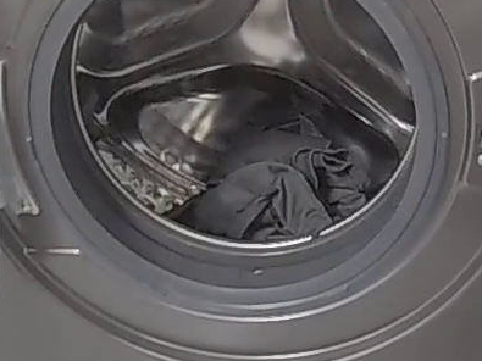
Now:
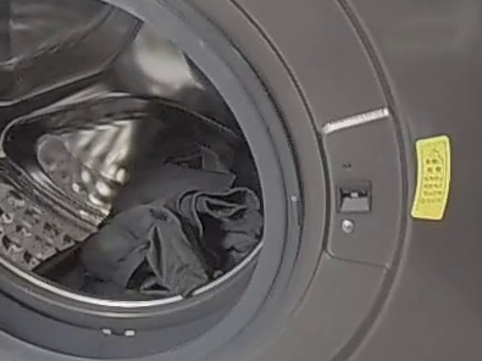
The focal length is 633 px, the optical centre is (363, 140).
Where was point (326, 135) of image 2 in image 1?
[472, 82]
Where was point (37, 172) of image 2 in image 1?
[137, 141]
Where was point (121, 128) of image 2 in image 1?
[214, 100]
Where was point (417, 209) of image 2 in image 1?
out of view
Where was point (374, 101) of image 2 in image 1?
out of view
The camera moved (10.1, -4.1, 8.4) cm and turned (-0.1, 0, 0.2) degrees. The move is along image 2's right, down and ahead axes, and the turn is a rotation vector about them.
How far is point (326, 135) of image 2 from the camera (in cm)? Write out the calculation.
Same point in image 1: (472, 82)
Lens distortion: small
With the camera's turn undone = (472, 82) rotated by (0.1, 0, -0.2) degrees = (472, 81)
Disparity in x = 472 - 326 = 146 px
Pixels from centre = 472 - 363 = 109 px
Depth = (focal length × move right - pixels from centre × move ahead) / disparity = (633 × 10.1 - 109 × 8.4) / 146 = (6393.3 - 915.6) / 146 = 5477.7 / 146 = 37.5 cm
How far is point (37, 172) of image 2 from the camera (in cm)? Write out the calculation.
Same point in image 1: (137, 141)
Lens distortion: too large to triangulate
Depth ≈ 71.5 cm
